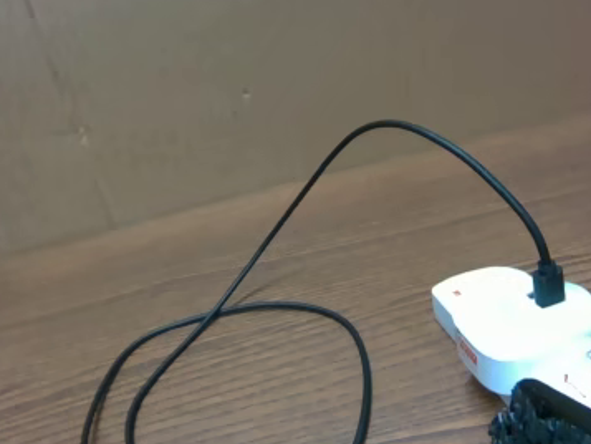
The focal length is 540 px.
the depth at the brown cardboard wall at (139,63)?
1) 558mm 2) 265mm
1) 558mm
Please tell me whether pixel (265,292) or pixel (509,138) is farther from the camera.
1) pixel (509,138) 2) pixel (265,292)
1) pixel (509,138)
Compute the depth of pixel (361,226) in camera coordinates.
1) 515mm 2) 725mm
1) 515mm
